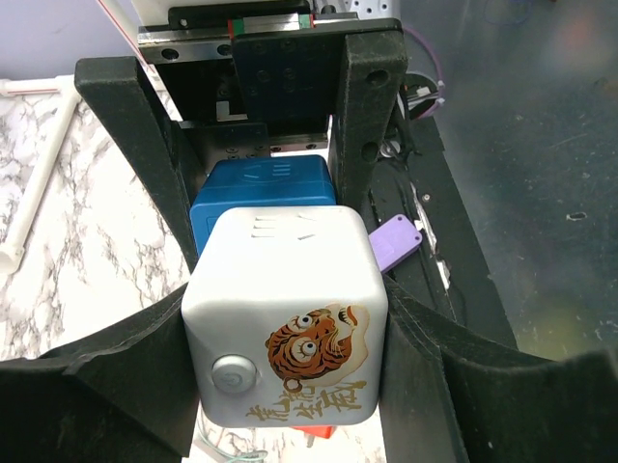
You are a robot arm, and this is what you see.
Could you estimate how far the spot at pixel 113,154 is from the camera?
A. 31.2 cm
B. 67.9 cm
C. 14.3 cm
B. 67.9 cm

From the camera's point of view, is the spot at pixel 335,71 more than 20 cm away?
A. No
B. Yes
A. No

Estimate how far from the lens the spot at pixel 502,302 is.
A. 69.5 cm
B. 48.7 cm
B. 48.7 cm

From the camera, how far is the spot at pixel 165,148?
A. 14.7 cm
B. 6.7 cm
A. 14.7 cm

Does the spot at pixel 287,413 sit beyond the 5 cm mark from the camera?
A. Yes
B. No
A. Yes

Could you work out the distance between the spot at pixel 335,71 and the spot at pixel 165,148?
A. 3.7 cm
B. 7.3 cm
B. 7.3 cm

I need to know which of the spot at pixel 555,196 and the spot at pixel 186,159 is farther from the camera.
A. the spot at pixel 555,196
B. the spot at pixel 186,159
A. the spot at pixel 555,196

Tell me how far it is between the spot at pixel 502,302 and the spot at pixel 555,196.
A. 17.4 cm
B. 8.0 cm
A. 17.4 cm

